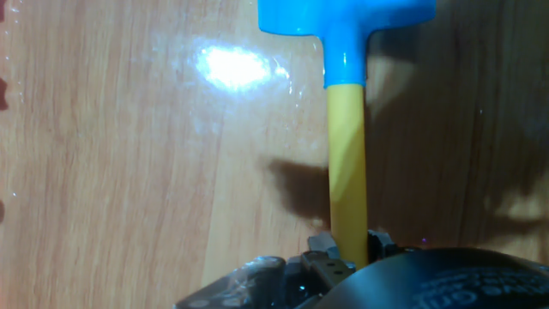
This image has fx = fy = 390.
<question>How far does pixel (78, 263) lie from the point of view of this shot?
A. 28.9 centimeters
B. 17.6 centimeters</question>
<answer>A. 28.9 centimeters</answer>
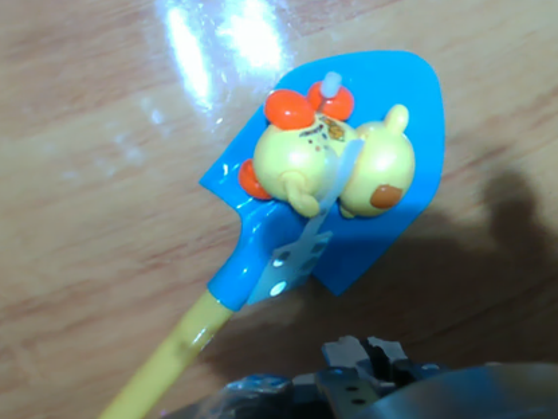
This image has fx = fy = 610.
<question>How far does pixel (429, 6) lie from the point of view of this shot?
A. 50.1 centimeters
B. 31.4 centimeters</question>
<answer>B. 31.4 centimeters</answer>
